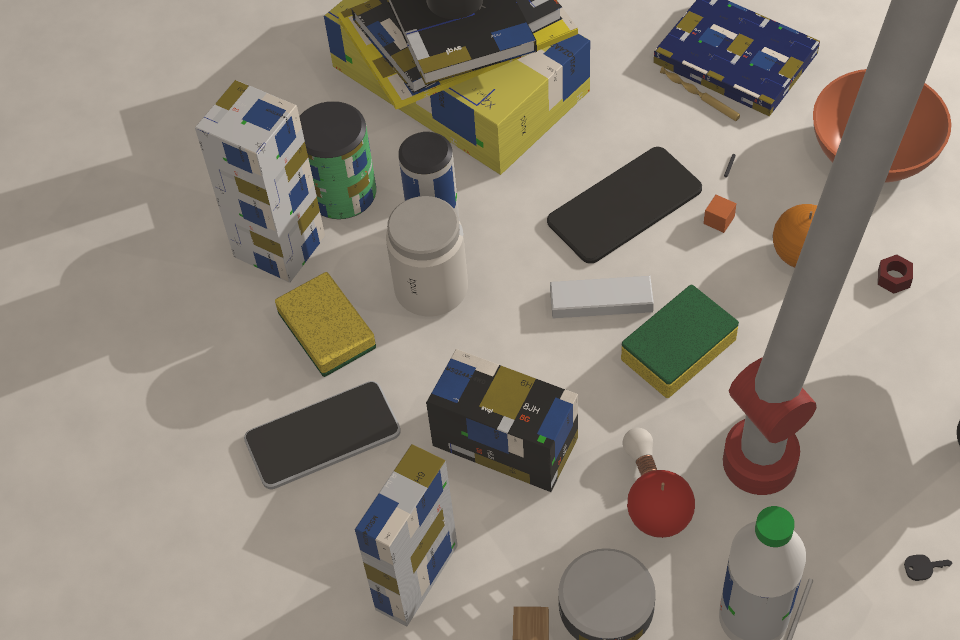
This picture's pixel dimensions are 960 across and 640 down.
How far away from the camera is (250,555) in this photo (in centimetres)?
147.9

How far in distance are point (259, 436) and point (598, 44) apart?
1.995 ft

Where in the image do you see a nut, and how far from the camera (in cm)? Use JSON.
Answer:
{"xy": [897, 266], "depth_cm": 161.2}

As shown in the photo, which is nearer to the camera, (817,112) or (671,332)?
(671,332)

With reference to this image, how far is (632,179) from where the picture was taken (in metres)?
1.69

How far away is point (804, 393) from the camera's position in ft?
4.55

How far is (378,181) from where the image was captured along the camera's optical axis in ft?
5.63

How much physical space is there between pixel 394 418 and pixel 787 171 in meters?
0.50

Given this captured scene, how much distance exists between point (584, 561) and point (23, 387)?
59.1 centimetres

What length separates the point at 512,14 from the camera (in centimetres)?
166.5

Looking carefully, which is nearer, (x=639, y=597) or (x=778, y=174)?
(x=639, y=597)

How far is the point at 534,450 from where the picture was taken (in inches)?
56.90

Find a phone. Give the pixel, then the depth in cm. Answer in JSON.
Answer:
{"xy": [624, 204], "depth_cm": 167.2}

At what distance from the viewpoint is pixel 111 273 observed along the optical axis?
1665 millimetres

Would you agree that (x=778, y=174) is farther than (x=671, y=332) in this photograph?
Yes

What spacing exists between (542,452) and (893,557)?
13.02 inches

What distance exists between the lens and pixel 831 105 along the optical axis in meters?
1.70

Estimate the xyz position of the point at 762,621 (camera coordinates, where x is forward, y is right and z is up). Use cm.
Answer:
(135.5, 23.9, -25.5)

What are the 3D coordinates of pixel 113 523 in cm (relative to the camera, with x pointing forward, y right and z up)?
(150.5, -34.4, -19.1)
